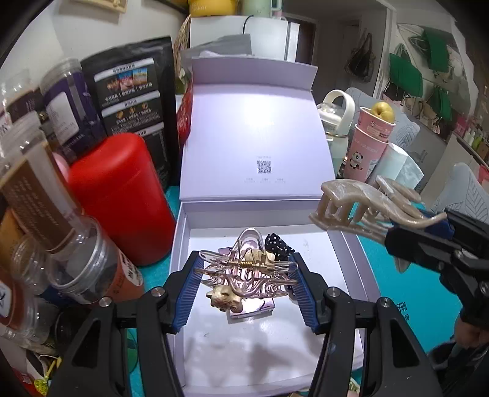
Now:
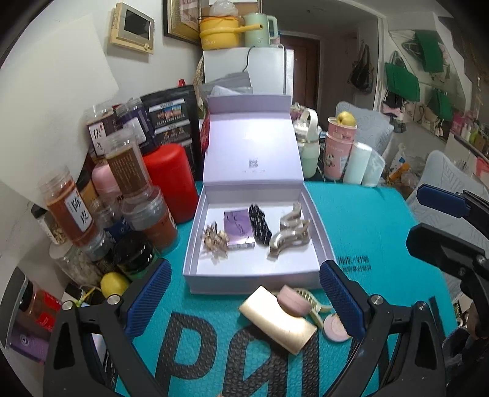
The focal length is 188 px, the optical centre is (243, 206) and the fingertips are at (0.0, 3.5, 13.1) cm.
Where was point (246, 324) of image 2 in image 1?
out of view
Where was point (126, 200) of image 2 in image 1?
[52, 256]
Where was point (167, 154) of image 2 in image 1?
[115, 156]
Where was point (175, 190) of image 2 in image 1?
[132, 217]
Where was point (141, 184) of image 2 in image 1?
[63, 229]
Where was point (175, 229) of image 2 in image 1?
[140, 284]
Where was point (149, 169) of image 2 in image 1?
[81, 188]
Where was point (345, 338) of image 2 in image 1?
out of view
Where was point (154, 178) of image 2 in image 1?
[91, 203]
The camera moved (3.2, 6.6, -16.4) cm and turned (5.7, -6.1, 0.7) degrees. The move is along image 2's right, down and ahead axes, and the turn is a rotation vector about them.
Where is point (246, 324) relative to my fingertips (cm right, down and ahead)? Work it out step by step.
Same point in image 1: out of view, so can't triangulate
Estimated depth ~ 23.3 cm
Right of the camera ~ 0.4 cm
Down from the camera ~ 17.1 cm
From the fingertips = (right, down, depth) - fingertips = (0.4, 17.1, 23.3) - (0.0, 3.5, 13.1) = (0.4, 13.6, 10.2) cm
Between the fingers? no
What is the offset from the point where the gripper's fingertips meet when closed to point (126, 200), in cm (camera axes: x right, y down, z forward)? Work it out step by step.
Same point in image 1: (52, 256)
Lens distortion: too large to triangulate
Estimated depth ~ 27.4 cm
Right of the camera ~ -19.6 cm
Down from the camera ~ -1.0 cm
From the fingertips = (right, down, depth) - fingertips = (-19.6, -1.0, 27.4) - (0.0, 3.5, 13.1) = (-19.6, -4.5, 14.3) cm
Between the fingers? no
